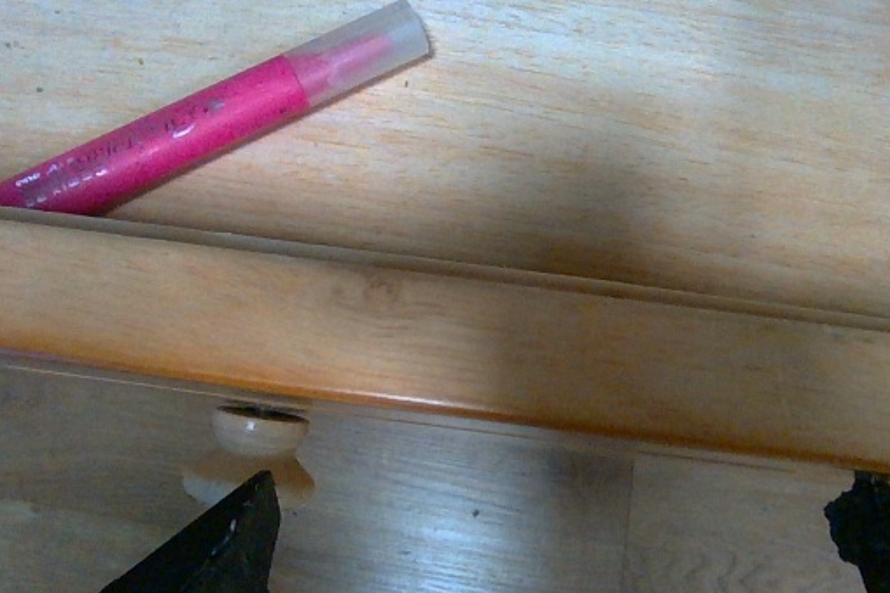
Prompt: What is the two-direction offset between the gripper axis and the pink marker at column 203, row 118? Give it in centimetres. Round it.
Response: 7 cm to the left and 3 cm up

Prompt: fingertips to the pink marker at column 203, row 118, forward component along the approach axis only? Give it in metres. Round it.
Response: 0.08 m

